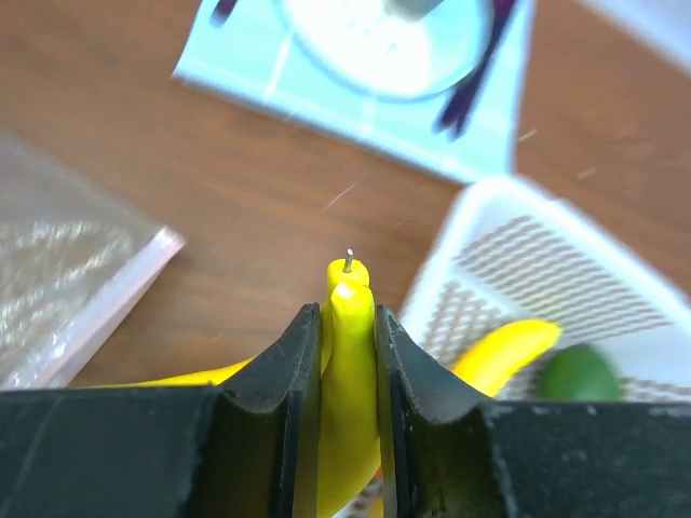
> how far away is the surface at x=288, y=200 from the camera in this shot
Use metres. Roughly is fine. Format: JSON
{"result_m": 0.34}
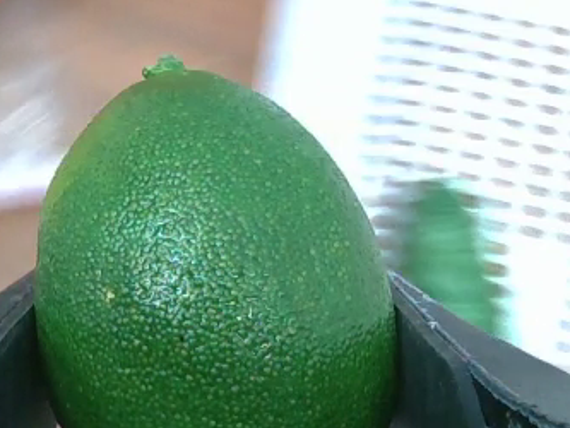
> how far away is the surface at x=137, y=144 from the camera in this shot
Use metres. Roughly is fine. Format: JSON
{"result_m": 0.11}
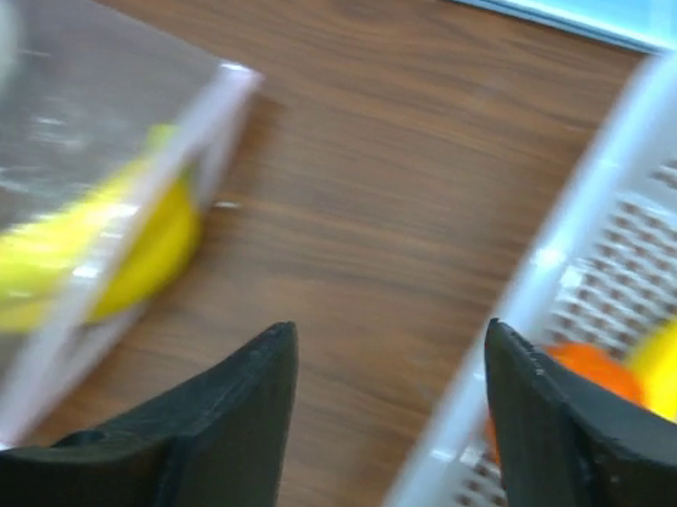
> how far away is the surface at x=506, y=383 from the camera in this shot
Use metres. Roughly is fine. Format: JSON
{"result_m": 0.12}
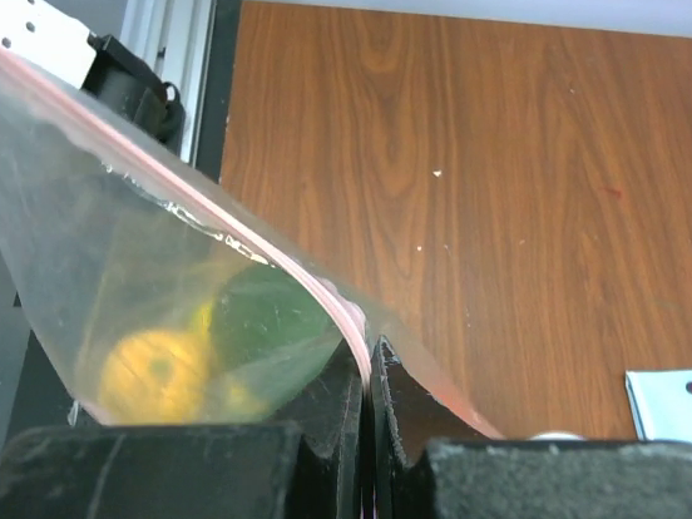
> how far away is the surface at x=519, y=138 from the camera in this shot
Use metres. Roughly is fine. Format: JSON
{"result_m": 0.53}
